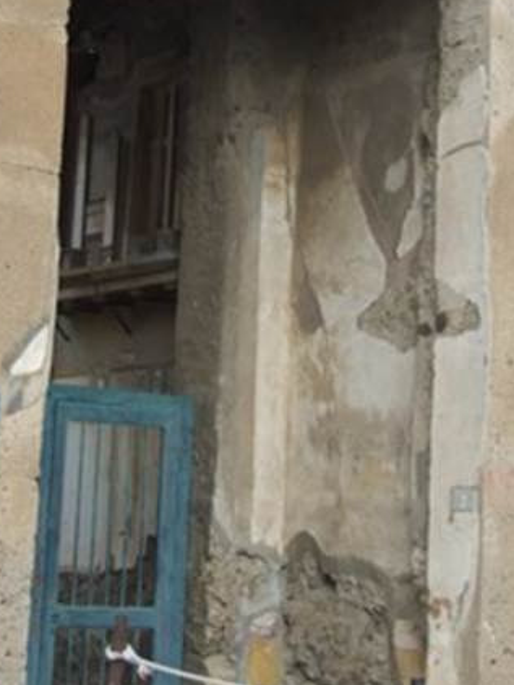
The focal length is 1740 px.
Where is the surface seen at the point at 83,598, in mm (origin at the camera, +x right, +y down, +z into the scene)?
(-1018, 1498, 10330)

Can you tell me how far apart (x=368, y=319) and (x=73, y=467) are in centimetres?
197

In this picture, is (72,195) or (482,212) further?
(72,195)

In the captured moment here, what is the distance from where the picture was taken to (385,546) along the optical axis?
10.2m

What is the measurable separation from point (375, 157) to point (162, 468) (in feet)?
7.61

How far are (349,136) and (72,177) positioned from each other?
2811 mm

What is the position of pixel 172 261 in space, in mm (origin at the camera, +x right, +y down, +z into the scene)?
(-558, -536, 11494)

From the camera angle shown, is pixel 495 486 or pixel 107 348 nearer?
pixel 495 486

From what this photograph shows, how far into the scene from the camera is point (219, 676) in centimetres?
1064

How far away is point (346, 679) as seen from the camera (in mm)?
10290

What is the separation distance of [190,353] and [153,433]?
59 cm

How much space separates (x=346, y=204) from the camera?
1076cm

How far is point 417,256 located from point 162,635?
9.03ft

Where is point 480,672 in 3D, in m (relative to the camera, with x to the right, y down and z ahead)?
(1.17, 1.73, 9.30)

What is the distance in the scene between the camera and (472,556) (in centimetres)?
944

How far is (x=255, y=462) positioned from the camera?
10.8 m

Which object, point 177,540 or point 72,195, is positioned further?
point 72,195

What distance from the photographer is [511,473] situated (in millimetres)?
9518

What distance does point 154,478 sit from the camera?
10764 mm

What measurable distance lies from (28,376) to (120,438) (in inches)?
120

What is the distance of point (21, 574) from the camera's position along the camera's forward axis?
7567mm
